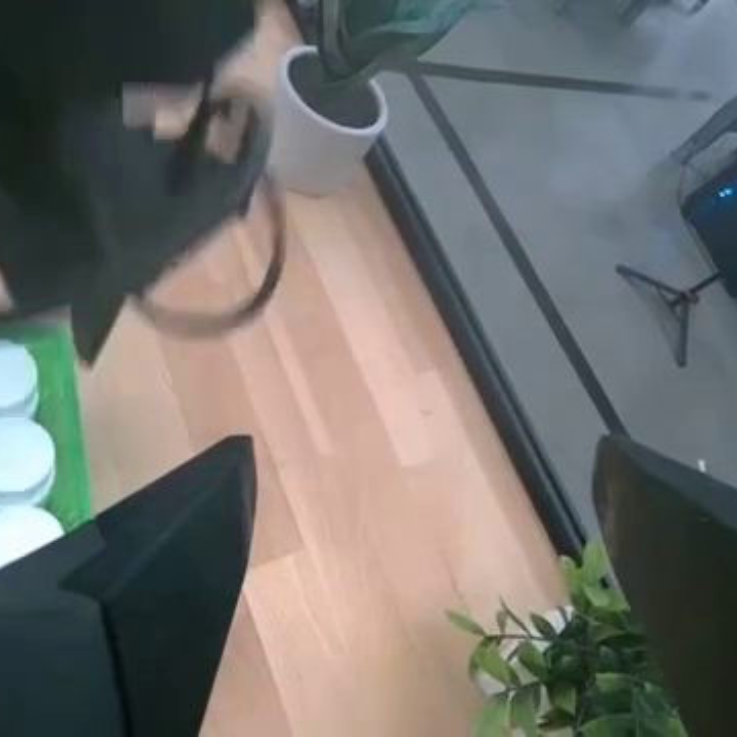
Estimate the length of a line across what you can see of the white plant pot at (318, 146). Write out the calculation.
Actual size ≈ 8.1 cm
Opposite edges: (274, 102), (365, 154)
Size in the image = √((365 − 274)² + (154 − 102)²) = 105 px
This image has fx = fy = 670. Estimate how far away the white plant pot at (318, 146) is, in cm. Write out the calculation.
Distance from the camera = focal length × actual size ÷ size in the image = 670 × 8.1 ÷ 105 = 51.7 cm
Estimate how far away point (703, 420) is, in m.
2.301
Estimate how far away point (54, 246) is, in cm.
18.4
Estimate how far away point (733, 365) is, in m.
2.566
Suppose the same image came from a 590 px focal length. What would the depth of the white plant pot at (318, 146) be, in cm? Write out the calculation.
Distance from the camera = focal length × actual size ÷ size in the image = 590 × 8.1 ÷ 105 = 45.5 cm
